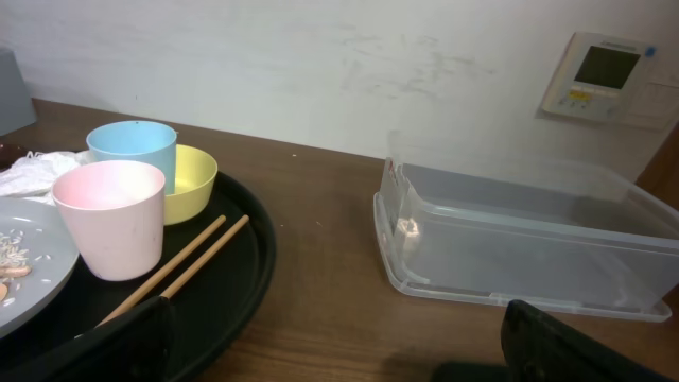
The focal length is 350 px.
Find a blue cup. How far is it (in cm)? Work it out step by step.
Location: (140, 141)
Opposite edges: (100, 127), (175, 164)
Span in the image = sqrt((175 - 100)^2 + (164 - 127)^2) = 84 px
Real span: about 8.0 cm
Distance = focal length * real span / span in the image = 350 * 8.0 / 84 = 33.3 cm
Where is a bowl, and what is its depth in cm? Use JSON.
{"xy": [196, 163], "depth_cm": 41.3}
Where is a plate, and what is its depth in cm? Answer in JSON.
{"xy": [32, 224], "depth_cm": 32.0}
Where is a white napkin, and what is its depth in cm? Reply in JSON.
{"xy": [27, 180], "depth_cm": 33.4}
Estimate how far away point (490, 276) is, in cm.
33.8
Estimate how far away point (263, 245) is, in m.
0.35
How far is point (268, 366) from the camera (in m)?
0.25
